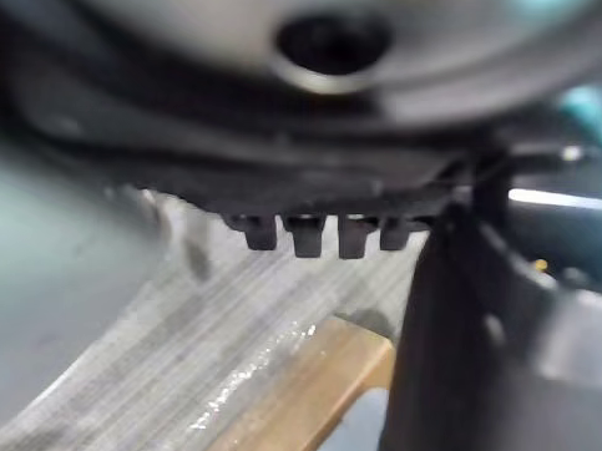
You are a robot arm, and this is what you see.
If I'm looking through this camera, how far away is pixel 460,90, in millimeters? 44
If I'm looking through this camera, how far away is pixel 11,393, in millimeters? 99
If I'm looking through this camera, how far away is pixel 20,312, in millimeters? 111
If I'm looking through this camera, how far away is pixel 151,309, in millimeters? 638
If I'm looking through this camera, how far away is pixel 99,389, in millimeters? 613
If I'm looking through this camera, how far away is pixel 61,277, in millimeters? 114
